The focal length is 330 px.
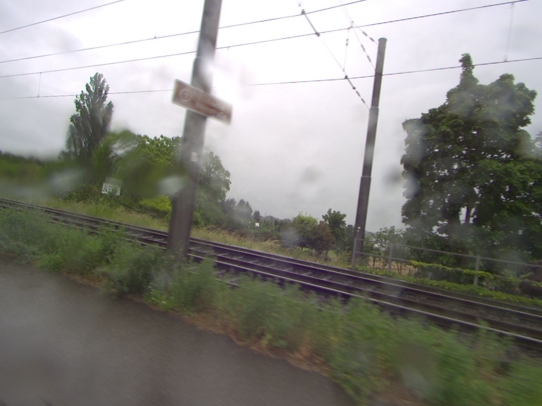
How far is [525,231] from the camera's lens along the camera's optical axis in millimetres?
13063

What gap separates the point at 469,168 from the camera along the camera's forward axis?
12.6 metres

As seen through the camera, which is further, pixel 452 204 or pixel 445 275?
pixel 445 275

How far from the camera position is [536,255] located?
1166 cm

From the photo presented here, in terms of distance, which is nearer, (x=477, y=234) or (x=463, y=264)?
(x=477, y=234)

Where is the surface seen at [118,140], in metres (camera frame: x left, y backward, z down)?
(16.97, -37.50, -6.68)

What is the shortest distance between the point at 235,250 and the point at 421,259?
7.16 metres

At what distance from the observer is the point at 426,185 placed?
39.2 ft

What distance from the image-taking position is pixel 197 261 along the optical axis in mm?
8923

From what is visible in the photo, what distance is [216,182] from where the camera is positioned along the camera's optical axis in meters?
68.6

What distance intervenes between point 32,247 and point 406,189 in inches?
487

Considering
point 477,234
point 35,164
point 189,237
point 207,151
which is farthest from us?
point 207,151

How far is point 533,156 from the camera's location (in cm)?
1114

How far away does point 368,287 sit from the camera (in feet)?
30.8

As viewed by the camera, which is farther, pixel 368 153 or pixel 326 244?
pixel 326 244

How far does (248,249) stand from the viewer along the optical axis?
13335 millimetres

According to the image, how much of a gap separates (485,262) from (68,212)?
20379 millimetres

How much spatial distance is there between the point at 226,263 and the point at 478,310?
6514 mm

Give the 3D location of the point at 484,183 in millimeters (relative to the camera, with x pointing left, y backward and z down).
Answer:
(-6989, -10896, -594)

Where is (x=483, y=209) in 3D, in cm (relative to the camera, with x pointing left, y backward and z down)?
(-802, -1252, 23)

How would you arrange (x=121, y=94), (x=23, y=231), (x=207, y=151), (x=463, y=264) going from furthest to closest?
(x=207, y=151) > (x=463, y=264) > (x=23, y=231) > (x=121, y=94)

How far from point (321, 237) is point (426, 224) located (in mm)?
20759

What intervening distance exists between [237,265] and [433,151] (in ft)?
26.8
